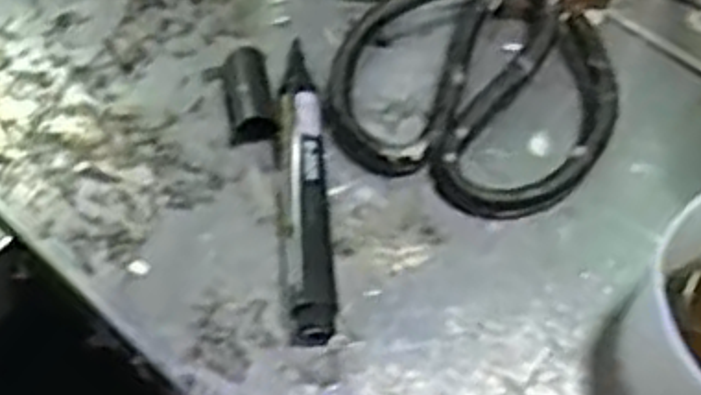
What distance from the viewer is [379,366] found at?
38.2 centimetres

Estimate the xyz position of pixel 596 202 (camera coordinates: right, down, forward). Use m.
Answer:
(0.091, 0.002, 0.422)

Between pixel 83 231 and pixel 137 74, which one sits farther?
pixel 137 74

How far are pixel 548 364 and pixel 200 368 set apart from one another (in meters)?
0.118

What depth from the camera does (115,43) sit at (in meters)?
0.454

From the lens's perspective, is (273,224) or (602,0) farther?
(602,0)

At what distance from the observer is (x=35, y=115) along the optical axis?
1.417ft

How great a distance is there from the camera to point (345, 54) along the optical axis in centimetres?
44.4

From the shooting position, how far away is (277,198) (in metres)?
0.414

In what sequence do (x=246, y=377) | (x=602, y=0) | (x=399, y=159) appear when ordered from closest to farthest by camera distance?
(x=246, y=377), (x=399, y=159), (x=602, y=0)

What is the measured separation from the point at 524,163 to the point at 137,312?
0.504 ft

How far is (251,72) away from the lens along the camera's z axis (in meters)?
0.438

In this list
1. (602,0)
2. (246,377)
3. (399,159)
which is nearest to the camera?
(246,377)

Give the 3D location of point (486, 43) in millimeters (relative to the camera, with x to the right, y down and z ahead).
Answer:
(56, -64, 470)

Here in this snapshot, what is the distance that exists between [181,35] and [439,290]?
15.3 cm

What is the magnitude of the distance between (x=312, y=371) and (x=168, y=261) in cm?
6.6

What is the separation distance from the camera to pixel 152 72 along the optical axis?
1.466 feet

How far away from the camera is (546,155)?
43.3cm

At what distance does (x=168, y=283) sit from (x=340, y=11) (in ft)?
0.470

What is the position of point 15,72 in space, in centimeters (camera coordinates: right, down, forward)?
(-13.4, -5.0, 44.3)

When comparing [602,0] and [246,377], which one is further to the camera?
[602,0]

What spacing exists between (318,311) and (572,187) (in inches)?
4.43

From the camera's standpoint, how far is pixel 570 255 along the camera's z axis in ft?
1.343
